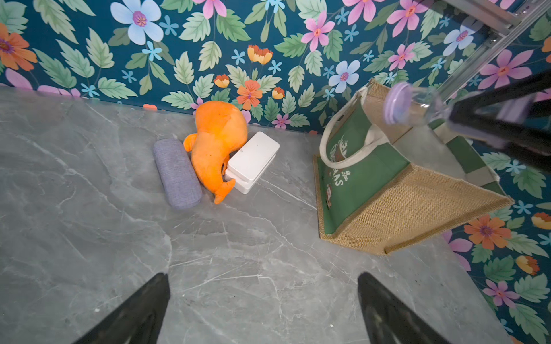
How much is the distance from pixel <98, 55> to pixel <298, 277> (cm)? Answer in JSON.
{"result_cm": 58.5}
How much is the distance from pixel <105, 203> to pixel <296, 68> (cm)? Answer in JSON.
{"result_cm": 48.6}
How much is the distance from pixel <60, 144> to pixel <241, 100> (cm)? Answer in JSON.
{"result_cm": 38.7}
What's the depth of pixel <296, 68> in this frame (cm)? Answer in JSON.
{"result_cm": 48.7}
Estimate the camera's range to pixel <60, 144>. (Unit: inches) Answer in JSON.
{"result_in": 14.4}
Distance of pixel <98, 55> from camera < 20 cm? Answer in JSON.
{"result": false}
